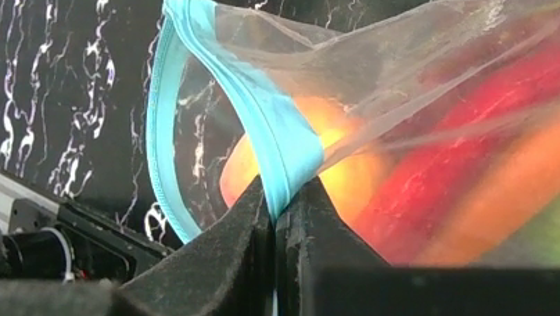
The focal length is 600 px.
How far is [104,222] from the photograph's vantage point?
58.2 centimetres

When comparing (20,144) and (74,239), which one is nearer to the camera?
(74,239)

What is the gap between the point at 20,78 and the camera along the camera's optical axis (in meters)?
0.676

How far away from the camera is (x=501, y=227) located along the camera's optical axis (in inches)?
9.23

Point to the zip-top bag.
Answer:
[557, 38]

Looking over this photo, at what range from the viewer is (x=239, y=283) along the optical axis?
0.086 m

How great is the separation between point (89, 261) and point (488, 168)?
45.6 cm

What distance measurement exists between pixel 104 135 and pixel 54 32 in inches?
5.48

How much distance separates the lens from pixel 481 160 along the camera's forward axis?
230 millimetres

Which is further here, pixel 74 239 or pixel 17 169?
pixel 17 169

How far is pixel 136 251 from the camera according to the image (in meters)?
0.554

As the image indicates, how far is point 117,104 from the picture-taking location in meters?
0.573

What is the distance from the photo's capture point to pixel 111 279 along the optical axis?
573 millimetres

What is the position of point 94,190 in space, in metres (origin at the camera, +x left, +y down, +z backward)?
(0.178, 0.030, -0.594)

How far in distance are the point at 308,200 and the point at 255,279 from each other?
1.15 inches

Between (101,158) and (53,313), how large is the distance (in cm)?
57.5

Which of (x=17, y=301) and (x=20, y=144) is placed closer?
(x=17, y=301)

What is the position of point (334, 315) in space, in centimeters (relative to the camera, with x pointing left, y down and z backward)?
(-0.4, 1.0, -3.9)
